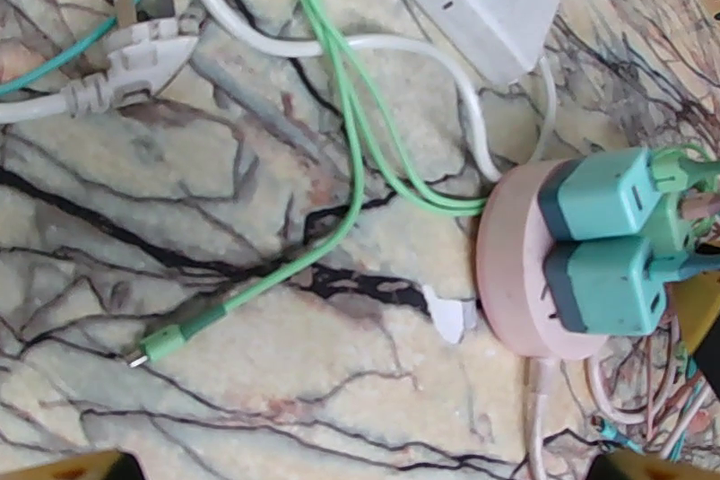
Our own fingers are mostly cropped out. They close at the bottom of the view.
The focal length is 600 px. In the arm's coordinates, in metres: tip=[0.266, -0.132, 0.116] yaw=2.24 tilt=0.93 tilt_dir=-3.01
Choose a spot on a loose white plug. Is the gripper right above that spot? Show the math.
Loose white plug: at (142, 53)
Spot straight below the gripper: (147, 413)
Gap right in the image: about -0.018 m
Gap up in the image: about 0.111 m
Image right, in the arm's axes = (cos(yaw), sin(yaw)) = (cos(2.24), sin(2.24)) = (-0.620, 0.784)
Image up, in the arm's axes = (-sin(yaw), cos(yaw)) = (-0.784, -0.620)
Move = gap right * image right + gap up * image up = -0.018 * (-0.620, 0.784) + 0.111 * (-0.784, -0.620) = (-0.076, -0.083) m
Goal = tip + move = (0.266, -0.132) + (-0.076, -0.083) = (0.190, -0.215) m
Distance to move = sqrt((-0.076)^2 + (-0.083)^2) = 0.113 m
Lined up (within 0.02 m)? 0.113 >= 0.02, so no
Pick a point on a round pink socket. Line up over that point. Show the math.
Round pink socket: at (510, 264)
Spot straight below the gripper: (147, 413)
Gap right in the image: about 0.149 m
Gap up in the image: about 0.061 m
Image right, in the arm's axes = (cos(yaw), sin(yaw)) = (cos(2.24), sin(2.24)) = (-0.620, 0.784)
Image up, in the arm's axes = (-sin(yaw), cos(yaw)) = (-0.784, -0.620)
Move = gap right * image right + gap up * image up = 0.149 * (-0.620, 0.784) + 0.061 * (-0.784, -0.620) = (-0.140, 0.079) m
Goal = tip + move = (0.266, -0.132) + (-0.140, 0.079) = (0.126, -0.053) m
Distance to move = sqrt((-0.140)^2 + 0.079^2) = 0.161 m
Lined up to begin with (within 0.02 m)? 0.161 >= 0.02, so no
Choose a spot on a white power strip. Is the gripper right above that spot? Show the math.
White power strip: at (492, 13)
Spot straight below the gripper: (147, 413)
Gap right in the image: about 0.141 m
Gap up in the image: about 0.182 m
Image right, in the arm's axes = (cos(yaw), sin(yaw)) = (cos(2.24), sin(2.24)) = (-0.620, 0.784)
Image up, in the arm's axes = (-sin(yaw), cos(yaw)) = (-0.784, -0.620)
Move = gap right * image right + gap up * image up = 0.141 * (-0.620, 0.784) + 0.182 * (-0.784, -0.620) = (-0.230, -0.002) m
Goal = tip + move = (0.266, -0.132) + (-0.230, -0.002) = (0.036, -0.134) m
Distance to move = sqrt((-0.230)^2 + (-0.002)^2) = 0.230 m
Lined up (within 0.02 m)? 0.230 >= 0.02, so no
